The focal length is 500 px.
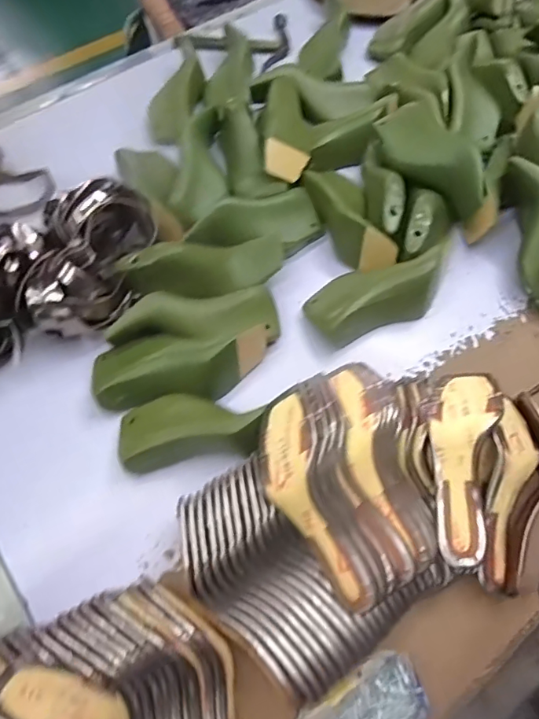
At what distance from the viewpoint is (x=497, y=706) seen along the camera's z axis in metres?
0.47

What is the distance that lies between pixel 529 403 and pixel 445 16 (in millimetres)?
804

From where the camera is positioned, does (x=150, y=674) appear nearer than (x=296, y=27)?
Yes

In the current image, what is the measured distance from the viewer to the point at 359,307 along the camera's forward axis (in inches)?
26.04

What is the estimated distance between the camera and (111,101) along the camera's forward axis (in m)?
0.87

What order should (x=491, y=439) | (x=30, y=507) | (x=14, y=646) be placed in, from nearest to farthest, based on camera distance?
(x=14, y=646)
(x=491, y=439)
(x=30, y=507)

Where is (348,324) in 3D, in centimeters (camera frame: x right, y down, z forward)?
(10.6, -4.7, 66.3)

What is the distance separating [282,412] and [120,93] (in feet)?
2.29

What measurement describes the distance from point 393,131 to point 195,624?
71.3cm

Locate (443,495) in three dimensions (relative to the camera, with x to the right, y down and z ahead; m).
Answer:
(0.185, 0.144, 0.525)

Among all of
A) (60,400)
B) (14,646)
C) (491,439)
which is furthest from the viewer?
(60,400)

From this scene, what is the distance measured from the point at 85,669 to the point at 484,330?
2.037ft

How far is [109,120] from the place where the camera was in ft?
2.86

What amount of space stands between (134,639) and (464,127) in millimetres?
874

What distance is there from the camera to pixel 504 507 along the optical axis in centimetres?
52.3

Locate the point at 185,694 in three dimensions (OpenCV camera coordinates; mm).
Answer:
(-77, 303, 449)

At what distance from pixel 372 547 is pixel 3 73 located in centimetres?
264.5

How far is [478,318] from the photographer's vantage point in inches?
27.88

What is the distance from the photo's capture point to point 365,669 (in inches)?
18.97

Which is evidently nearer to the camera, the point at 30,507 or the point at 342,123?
the point at 30,507

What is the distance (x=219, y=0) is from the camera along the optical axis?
127.3 cm

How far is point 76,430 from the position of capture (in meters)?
0.67

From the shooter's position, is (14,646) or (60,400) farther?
(60,400)
